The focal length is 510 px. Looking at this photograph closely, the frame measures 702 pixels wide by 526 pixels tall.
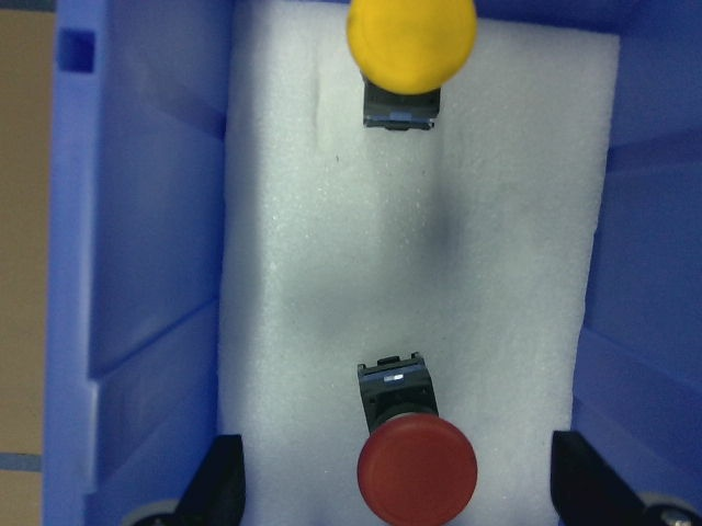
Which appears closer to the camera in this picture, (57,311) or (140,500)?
(57,311)

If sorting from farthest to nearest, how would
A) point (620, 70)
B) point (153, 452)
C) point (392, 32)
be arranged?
point (620, 70), point (153, 452), point (392, 32)

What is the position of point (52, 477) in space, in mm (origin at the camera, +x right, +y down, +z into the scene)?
(-75, 53, 126)

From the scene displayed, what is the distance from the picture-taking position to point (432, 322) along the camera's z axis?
231 millimetres

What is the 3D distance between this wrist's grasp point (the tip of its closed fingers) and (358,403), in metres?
0.07

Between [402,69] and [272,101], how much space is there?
0.09 metres

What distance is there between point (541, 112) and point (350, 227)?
9.8cm

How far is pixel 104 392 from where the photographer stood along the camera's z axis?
0.13m

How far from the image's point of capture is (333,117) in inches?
8.76

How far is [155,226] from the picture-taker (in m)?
0.16

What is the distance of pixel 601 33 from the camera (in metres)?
0.22

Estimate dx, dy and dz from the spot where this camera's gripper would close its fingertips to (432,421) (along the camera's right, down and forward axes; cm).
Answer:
(1.3, -0.8, 0.1)

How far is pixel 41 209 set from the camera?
25.5 cm

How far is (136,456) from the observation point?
157 millimetres

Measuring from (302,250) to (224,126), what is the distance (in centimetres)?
6.4

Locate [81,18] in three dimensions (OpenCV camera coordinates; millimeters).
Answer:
(-64, -58, 118)

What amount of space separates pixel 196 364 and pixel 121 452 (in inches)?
2.43

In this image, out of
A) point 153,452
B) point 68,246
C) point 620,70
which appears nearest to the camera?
point 68,246

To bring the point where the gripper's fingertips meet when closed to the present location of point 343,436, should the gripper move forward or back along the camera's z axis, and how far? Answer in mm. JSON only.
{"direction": "forward", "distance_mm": 74}

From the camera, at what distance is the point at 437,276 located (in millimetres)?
229

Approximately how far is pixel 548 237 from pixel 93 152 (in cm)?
18.5

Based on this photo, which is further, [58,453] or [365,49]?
[365,49]

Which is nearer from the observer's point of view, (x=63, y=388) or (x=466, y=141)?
(x=63, y=388)

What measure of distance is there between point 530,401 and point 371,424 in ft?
0.29

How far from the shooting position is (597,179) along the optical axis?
0.23m

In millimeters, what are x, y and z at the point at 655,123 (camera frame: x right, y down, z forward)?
(116, -55, 196)

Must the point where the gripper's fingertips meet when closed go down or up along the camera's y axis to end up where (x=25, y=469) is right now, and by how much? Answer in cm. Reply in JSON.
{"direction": "down", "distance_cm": 5.1}
